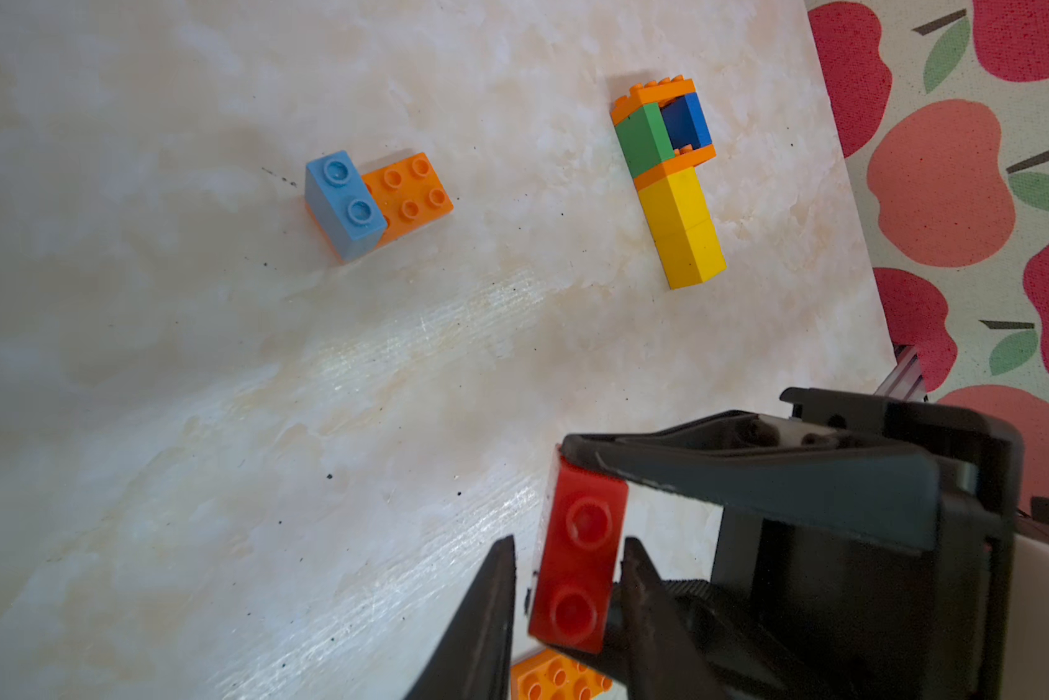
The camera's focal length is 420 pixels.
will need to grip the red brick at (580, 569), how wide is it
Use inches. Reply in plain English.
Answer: Around 0.6 inches, I'd say.
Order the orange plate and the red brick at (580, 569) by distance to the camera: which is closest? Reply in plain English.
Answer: I'd say the red brick.
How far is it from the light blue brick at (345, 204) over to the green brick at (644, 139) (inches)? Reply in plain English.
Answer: About 8.3 inches.
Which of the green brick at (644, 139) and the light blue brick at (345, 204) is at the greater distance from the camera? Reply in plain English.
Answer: the green brick
